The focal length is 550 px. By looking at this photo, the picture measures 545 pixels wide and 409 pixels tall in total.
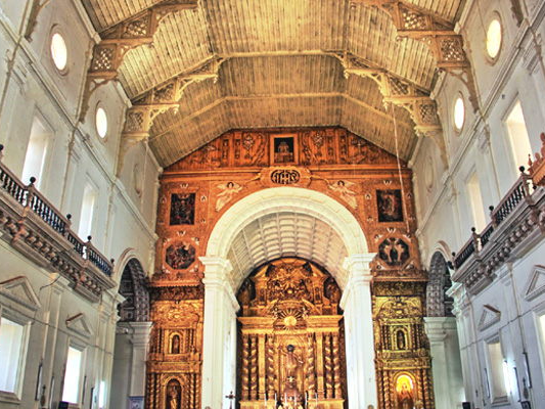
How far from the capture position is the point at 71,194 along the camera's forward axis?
14.3 m

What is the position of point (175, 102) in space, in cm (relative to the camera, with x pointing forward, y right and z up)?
(1850, -325, 341)

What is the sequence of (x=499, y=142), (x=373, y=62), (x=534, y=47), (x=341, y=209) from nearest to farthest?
1. (x=534, y=47)
2. (x=499, y=142)
3. (x=373, y=62)
4. (x=341, y=209)

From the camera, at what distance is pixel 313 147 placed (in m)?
23.7

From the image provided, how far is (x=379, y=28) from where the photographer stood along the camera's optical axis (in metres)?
17.4

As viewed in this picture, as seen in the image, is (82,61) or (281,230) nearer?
(82,61)

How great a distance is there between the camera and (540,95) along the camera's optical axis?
1066 centimetres

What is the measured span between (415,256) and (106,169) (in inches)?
475

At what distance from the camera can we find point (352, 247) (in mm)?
21895

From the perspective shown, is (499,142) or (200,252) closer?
(499,142)

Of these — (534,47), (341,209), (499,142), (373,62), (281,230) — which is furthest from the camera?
(281,230)

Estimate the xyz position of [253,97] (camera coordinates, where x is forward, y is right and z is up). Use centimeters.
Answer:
(2213, -78, 430)

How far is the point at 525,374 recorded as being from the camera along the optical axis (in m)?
11.5

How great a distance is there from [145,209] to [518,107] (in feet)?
46.1

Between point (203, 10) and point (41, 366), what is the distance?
11.7 meters

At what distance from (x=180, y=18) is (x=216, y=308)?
10.5 m

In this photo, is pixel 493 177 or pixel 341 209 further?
pixel 341 209

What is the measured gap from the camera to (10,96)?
11.4m

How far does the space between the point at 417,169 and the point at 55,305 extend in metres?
14.4

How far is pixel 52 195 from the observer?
1332cm

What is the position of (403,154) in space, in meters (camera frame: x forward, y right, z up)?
(22.55, 5.39, 2.04)

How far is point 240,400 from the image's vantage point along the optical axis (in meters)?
27.3

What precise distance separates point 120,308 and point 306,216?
8813 mm
